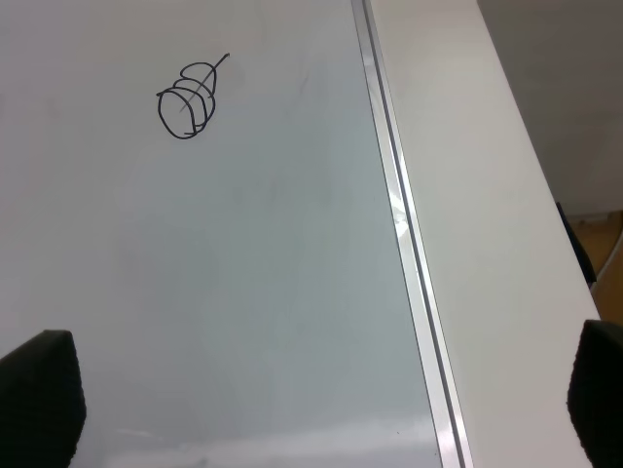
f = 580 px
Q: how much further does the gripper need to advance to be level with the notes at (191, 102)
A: 38.1 cm.
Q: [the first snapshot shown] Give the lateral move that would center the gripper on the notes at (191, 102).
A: 9.8 cm to the left.
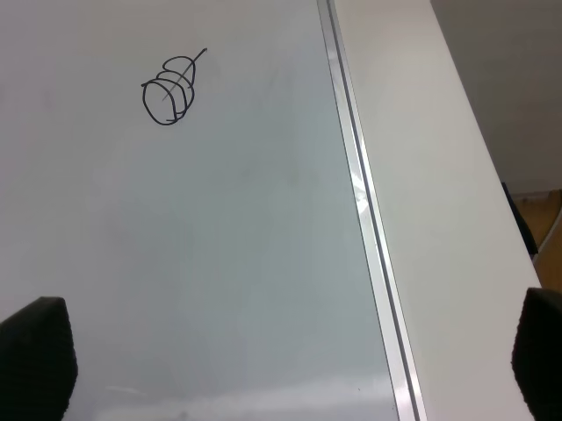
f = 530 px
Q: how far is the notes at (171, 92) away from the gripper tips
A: 39.4 cm.
